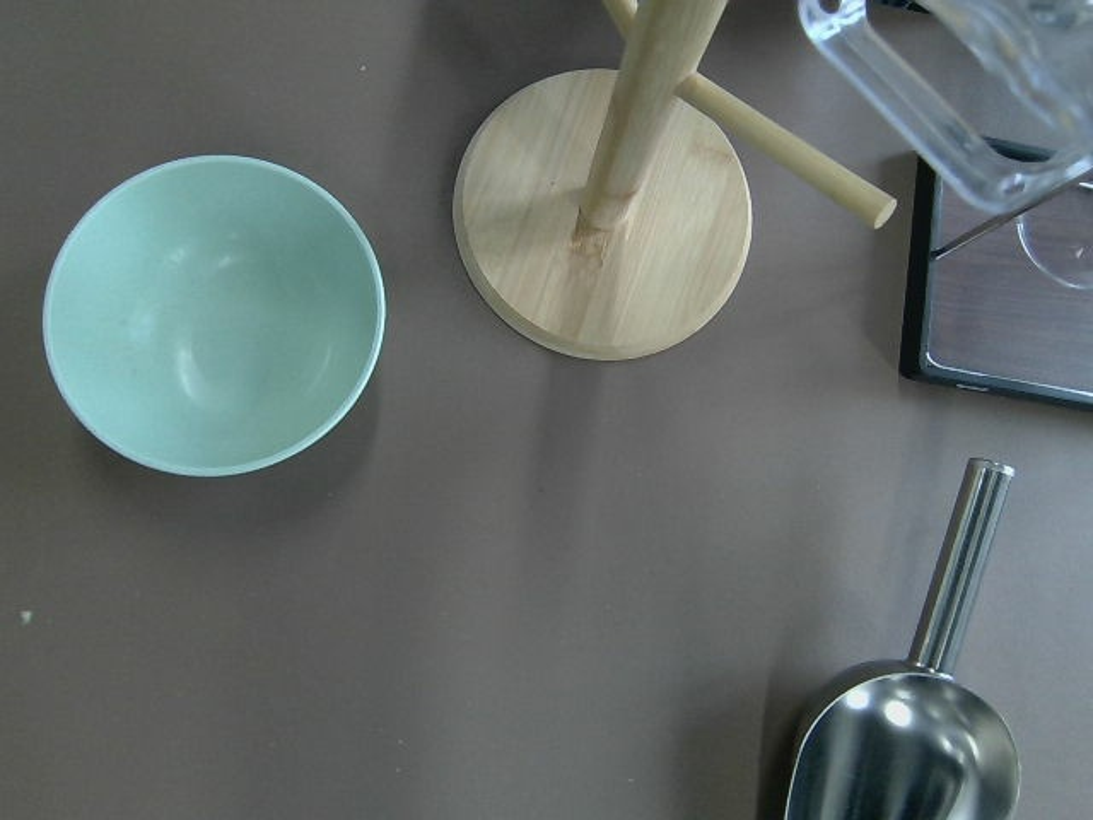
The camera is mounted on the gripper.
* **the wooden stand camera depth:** 36.9 cm
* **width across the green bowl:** 13.4 cm
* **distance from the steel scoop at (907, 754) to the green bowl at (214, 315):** 36.8 cm
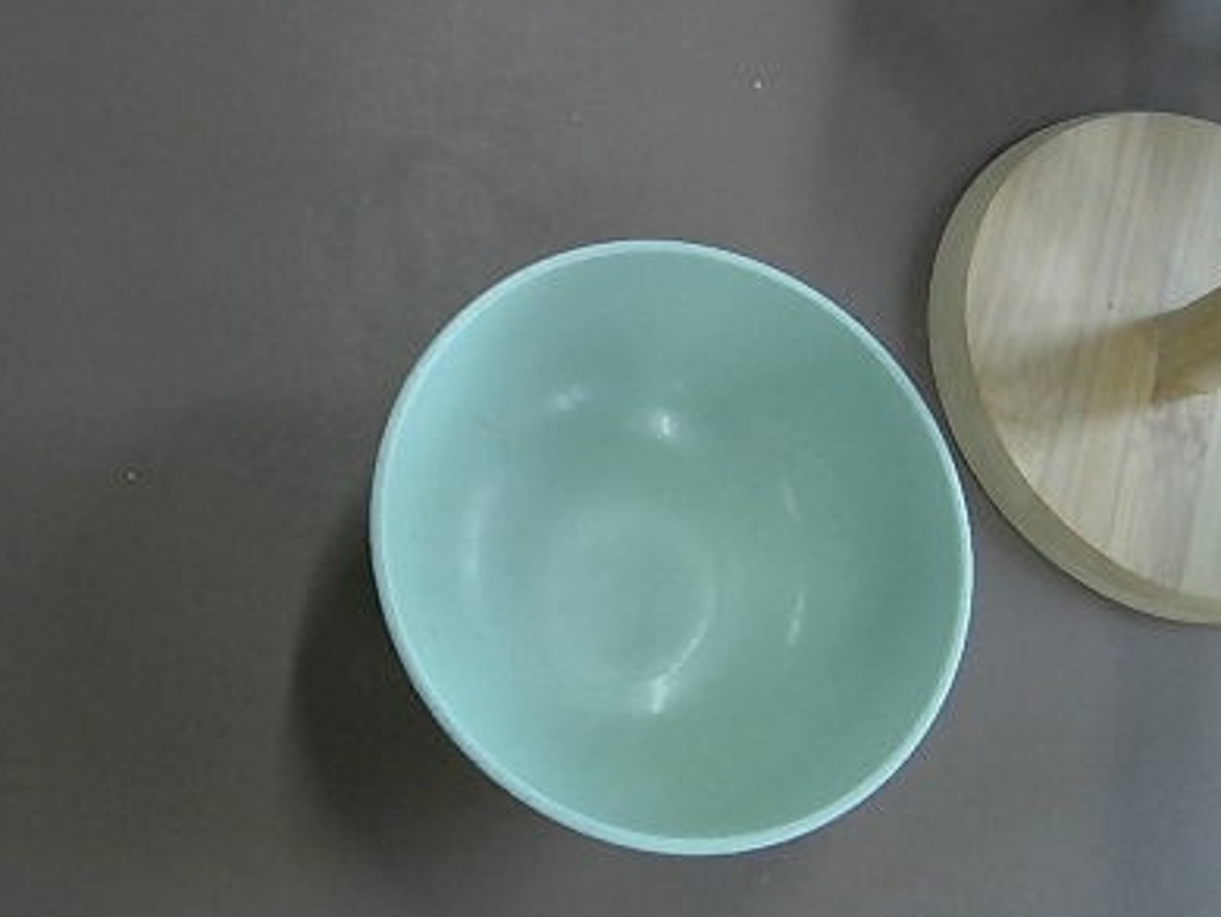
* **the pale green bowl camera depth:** 35.7 cm
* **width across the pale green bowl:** 13.4 cm
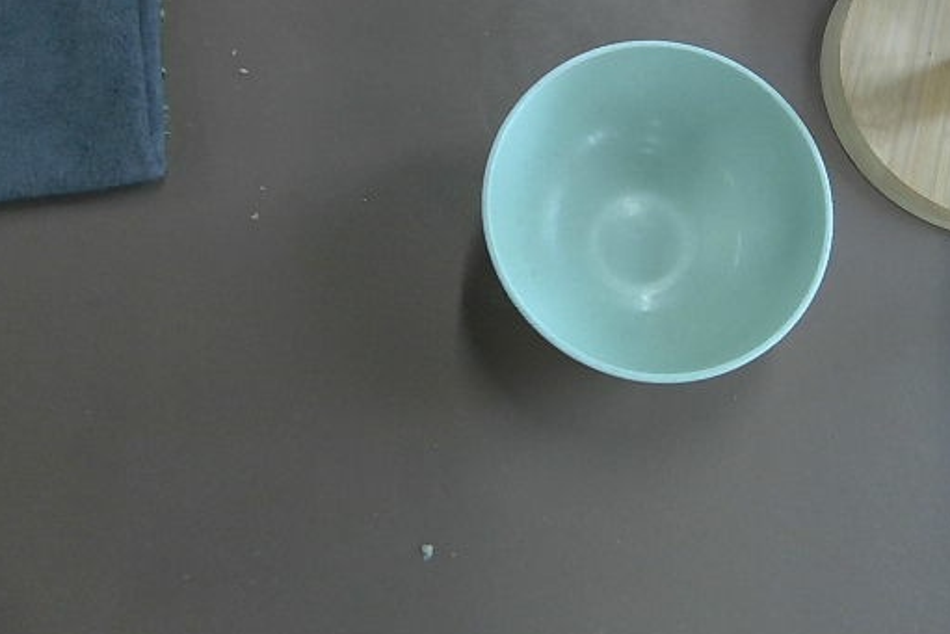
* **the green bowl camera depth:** 37.1 cm
